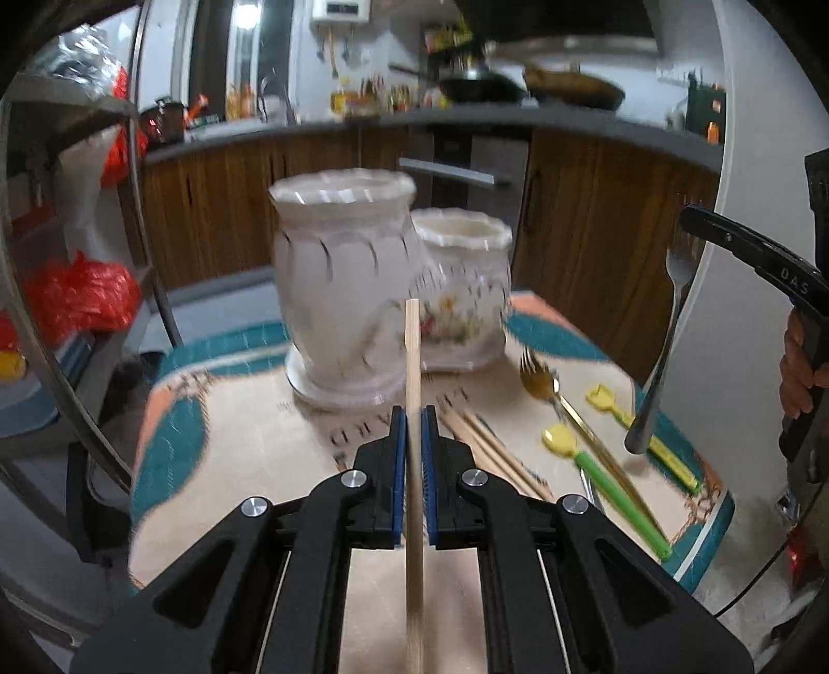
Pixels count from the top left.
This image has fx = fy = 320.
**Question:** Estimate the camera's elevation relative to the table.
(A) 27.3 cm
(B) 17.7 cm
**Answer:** B

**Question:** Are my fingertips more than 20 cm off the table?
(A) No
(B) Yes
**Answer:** A

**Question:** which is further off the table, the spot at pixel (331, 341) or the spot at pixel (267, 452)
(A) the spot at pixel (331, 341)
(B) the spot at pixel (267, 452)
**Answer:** A

